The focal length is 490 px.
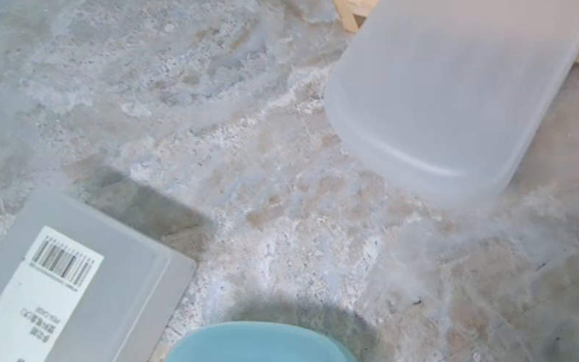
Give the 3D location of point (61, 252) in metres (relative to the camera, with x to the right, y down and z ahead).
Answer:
(-0.093, 0.029, 0.244)

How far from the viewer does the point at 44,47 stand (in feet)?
0.952

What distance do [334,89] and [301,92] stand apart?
0.156 feet

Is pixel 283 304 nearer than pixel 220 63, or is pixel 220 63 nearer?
pixel 283 304

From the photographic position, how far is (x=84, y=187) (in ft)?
0.829

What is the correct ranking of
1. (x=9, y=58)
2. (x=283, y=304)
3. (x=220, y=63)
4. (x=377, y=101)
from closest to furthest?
(x=377, y=101) → (x=283, y=304) → (x=220, y=63) → (x=9, y=58)

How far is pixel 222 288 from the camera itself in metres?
0.213

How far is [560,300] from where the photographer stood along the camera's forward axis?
160 mm

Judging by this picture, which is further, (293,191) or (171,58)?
(171,58)

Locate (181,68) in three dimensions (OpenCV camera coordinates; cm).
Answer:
(-4.7, -4.9, 25.5)

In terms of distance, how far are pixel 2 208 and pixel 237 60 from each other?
4.85 inches

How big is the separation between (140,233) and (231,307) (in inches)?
2.09

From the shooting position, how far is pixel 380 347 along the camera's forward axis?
0.594 feet

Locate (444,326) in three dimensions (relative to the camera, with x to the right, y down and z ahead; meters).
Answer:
(0.058, 0.051, 0.174)

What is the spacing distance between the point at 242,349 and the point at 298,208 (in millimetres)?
56

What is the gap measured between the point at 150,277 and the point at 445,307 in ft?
0.397

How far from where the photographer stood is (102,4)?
0.286 meters

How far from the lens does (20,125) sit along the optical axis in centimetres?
27.8

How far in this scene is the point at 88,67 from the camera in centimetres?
27.6

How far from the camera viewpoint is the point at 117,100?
0.861 feet

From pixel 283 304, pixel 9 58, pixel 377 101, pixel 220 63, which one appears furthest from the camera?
pixel 9 58

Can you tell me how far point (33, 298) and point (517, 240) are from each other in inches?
7.94
